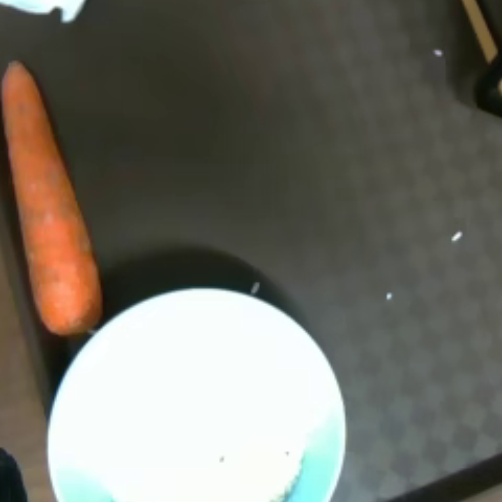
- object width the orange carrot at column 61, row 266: 1.0 inches
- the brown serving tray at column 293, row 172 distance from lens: 14.2 inches
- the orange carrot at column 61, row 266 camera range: 11.8 inches
